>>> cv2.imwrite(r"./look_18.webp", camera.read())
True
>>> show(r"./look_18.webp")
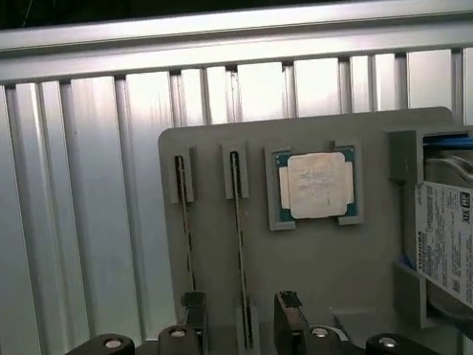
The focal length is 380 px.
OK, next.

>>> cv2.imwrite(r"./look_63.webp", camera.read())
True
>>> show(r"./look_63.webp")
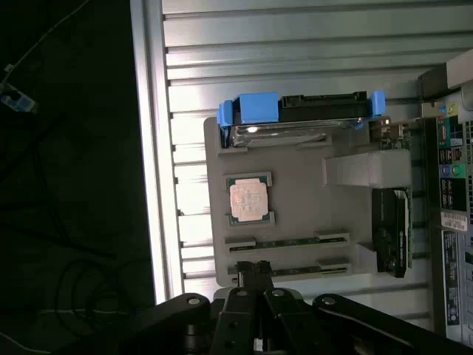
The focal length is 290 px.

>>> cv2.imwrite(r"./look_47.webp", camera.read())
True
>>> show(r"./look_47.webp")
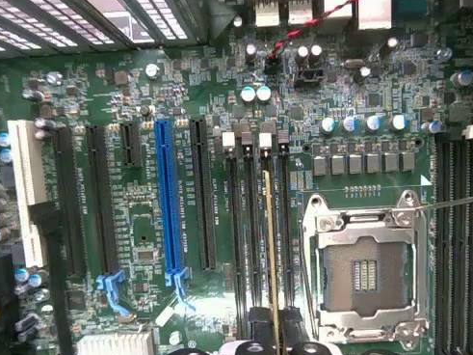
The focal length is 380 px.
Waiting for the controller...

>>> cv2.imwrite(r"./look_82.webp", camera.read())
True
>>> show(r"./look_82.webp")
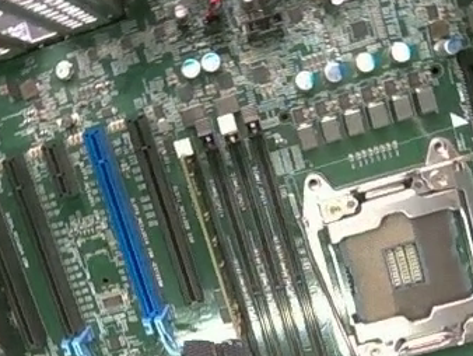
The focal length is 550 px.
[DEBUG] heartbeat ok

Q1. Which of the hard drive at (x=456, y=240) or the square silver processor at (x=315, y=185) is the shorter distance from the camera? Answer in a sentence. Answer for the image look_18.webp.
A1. Between the hard drive at (x=456, y=240) and the square silver processor at (x=315, y=185), the one more in the foreground is the hard drive.

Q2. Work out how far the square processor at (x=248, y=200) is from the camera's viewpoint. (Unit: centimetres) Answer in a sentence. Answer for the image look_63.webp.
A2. Judging by eye, the square processor at (x=248, y=200) is 32.4 cm from the camera.

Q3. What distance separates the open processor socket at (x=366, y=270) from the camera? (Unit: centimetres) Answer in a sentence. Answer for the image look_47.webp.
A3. The distance from the camera to the open processor socket at (x=366, y=270) is 22.9 cm.

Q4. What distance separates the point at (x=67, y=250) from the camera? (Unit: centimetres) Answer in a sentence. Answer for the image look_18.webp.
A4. Measured from the camera, the point at (x=67, y=250) is 27.2 cm away.

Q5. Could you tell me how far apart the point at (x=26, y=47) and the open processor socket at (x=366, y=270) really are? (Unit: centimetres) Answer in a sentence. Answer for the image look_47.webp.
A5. The vector from the point at (x=26, y=47) to the open processor socket at (x=366, y=270) has a length of 23.6 cm.

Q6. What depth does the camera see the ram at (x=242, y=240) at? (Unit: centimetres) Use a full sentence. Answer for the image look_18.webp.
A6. The distance between the camera and the ram at (x=242, y=240) comes out to 25.6 cm.

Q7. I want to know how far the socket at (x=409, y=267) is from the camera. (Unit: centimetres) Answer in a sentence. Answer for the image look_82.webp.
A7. Along the camera's viewing axis, the socket at (x=409, y=267) is 26.0 cm out.

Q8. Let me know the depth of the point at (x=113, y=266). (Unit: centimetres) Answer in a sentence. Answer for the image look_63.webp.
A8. The camera sees the point at (x=113, y=266) at a depth of 117.5 cm.

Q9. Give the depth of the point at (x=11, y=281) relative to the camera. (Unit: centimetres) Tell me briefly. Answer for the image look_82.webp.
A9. The point at (x=11, y=281) is at a depth of 25.3 cm.

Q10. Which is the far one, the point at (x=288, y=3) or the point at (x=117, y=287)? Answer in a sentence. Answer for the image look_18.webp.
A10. Depth comparison of the point at (x=288, y=3) and the point at (x=117, y=287): the farther is the point at (x=288, y=3).

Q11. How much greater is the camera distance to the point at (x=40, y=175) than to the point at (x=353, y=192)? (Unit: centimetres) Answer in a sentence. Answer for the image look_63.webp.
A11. The front-to-back separation from the point at (x=353, y=192) back to the point at (x=40, y=175) is 82.4 cm.

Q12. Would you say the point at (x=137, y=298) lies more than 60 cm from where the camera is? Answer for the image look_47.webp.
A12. no

